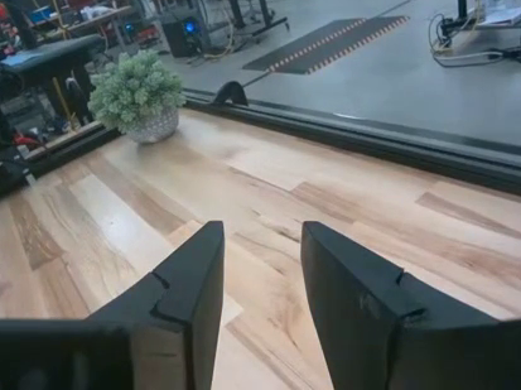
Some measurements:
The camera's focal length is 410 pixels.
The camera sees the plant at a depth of 614 millimeters.
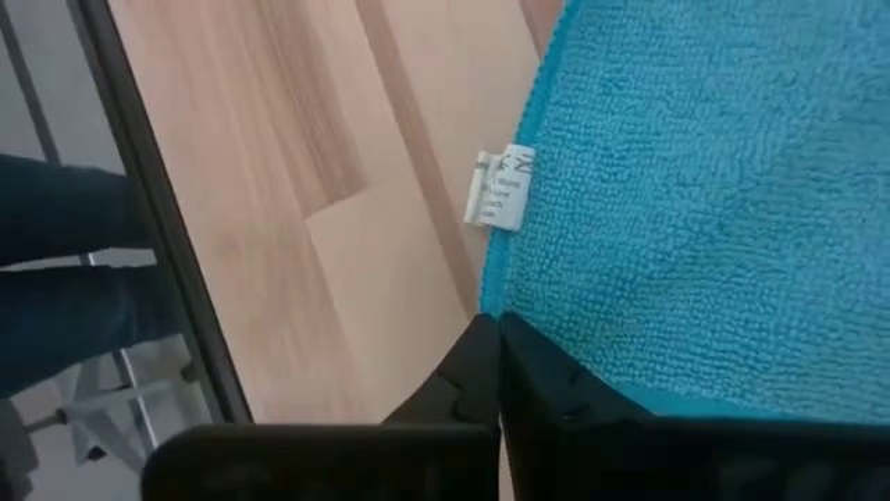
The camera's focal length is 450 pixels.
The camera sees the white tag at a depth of 117 millimeters.
